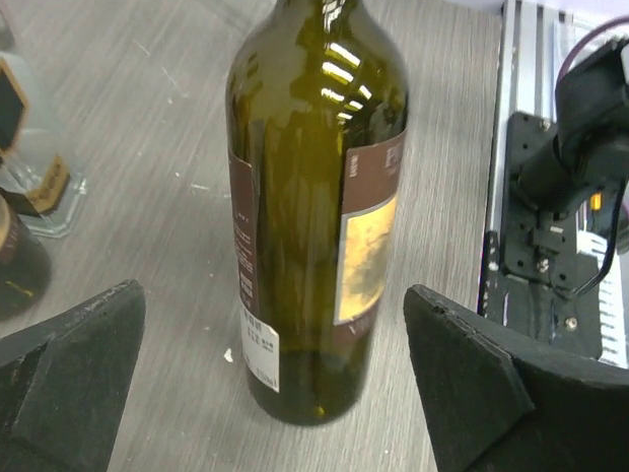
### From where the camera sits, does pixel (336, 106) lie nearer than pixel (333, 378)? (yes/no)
Yes

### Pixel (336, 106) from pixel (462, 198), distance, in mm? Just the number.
322

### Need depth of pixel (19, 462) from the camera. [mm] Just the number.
74

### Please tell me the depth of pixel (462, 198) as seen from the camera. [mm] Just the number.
443

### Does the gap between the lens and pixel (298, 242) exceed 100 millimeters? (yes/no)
Yes

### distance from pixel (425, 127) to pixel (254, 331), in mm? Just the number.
339

